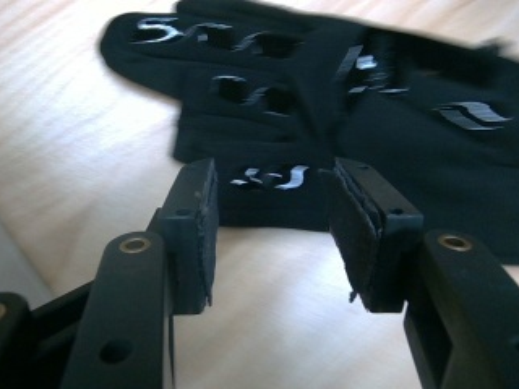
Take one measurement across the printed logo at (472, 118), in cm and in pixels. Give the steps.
Real span ≈ 1.2 cm
Endpoints: (472, 102), (472, 130)
Apparent span = 130 - 102 = 28 px
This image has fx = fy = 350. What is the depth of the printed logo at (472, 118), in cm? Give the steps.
Depth = focal length * real span / apparent span = 350 * 1.2 / 28 = 15.0 cm
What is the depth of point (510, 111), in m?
0.15
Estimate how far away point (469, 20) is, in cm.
17.4
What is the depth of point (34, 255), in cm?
13.2
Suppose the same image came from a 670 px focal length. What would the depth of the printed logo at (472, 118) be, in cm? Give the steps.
Depth = focal length * real span / apparent span = 670 * 1.2 / 28 = 28.7 cm
